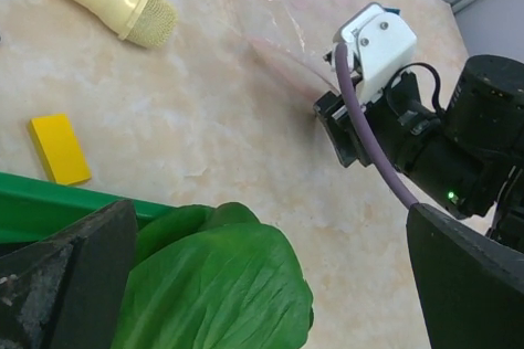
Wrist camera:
From the wrist camera's view, if the gripper slides left, is it moving away from or toward the yellow block near 60,149? -> Toward.
If the bok choy were pushed sideways until it fit snugly against the yellow block near 60,149, which way would it travel in the photo, left or right? -> Left.
Sweeping a ruler's edge top-to-bottom across the picture, which object does it meet first, the yellow block near 60,149 or the bok choy? -> The yellow block.
With y measured upward from the image's bottom edge, which of the yellow block near 60,149 or the bok choy comes first when sorting by y descending? -> The yellow block.
